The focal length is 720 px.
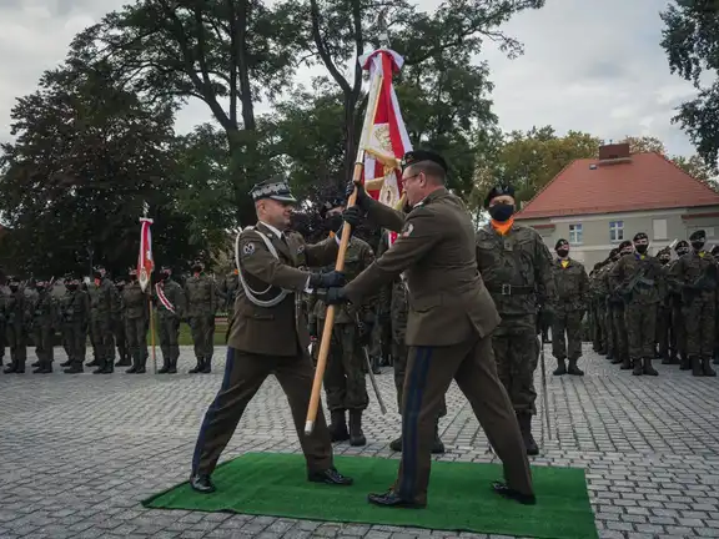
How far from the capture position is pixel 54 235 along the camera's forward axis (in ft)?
111

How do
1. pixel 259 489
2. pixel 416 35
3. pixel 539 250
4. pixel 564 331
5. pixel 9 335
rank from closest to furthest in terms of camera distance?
pixel 259 489 < pixel 539 250 < pixel 564 331 < pixel 9 335 < pixel 416 35

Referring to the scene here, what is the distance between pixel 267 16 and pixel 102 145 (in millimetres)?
11776

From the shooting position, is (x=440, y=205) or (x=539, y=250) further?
(x=539, y=250)

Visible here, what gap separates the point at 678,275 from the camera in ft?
39.6

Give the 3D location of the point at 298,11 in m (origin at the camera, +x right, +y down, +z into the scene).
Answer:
(-2.29, -9.77, 27.18)

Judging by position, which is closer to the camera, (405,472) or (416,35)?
(405,472)

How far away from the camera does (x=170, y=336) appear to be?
605 inches

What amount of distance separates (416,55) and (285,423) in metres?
21.7

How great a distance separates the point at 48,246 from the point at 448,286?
3299 cm

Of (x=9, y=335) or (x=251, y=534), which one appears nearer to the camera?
(x=251, y=534)

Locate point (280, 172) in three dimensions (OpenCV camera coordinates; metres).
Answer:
(-3.05, -3.72, 27.59)

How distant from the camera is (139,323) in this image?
51.4ft

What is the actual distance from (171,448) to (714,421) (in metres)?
5.61

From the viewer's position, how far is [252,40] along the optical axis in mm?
29204

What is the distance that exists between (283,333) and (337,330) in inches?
70.7

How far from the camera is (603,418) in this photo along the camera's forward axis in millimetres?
7959

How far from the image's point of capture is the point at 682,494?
16.0 ft

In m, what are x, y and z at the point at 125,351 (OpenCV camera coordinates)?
(-5.63, 1.97, 17.30)

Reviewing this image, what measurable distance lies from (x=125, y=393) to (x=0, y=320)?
7.02m

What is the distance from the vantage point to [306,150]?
28.3 m

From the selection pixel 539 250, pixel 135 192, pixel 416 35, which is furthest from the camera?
pixel 135 192

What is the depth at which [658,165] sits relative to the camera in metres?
50.2
